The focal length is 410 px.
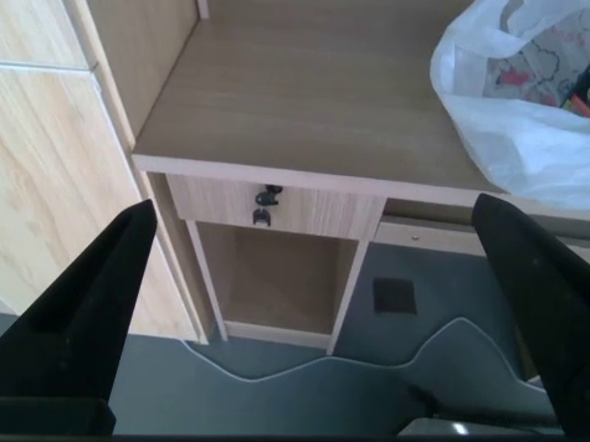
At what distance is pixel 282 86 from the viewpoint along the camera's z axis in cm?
56.7

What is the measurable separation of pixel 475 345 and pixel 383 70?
80.7 cm

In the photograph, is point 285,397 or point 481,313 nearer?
point 285,397

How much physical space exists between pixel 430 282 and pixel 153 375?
80.6 centimetres

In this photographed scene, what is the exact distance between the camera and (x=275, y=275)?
3.410ft

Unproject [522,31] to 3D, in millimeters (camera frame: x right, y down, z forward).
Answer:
(312, -262, 570)

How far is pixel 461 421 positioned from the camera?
3.181ft

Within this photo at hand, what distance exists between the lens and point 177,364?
1.021 meters

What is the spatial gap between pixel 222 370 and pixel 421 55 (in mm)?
841

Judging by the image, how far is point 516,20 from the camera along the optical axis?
56.4 cm

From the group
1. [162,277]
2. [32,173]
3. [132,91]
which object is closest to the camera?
[132,91]

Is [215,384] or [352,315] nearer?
[215,384]

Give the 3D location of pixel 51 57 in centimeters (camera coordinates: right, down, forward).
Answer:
(-24.3, -16.3, 38.5)

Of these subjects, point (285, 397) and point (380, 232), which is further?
point (285, 397)

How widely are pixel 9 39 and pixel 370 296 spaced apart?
3.273 feet

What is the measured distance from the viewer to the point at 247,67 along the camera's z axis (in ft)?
1.938

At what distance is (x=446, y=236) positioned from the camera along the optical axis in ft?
1.829

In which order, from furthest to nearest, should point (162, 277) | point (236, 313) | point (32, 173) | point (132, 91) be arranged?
point (236, 313)
point (162, 277)
point (32, 173)
point (132, 91)

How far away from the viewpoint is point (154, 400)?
3.162 ft

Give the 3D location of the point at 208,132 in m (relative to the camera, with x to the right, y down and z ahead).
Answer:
(-0.111, -0.112, 0.502)

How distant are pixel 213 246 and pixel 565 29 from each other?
63.8cm

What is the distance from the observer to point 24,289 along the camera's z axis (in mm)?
852

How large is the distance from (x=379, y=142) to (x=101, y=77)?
32.7cm
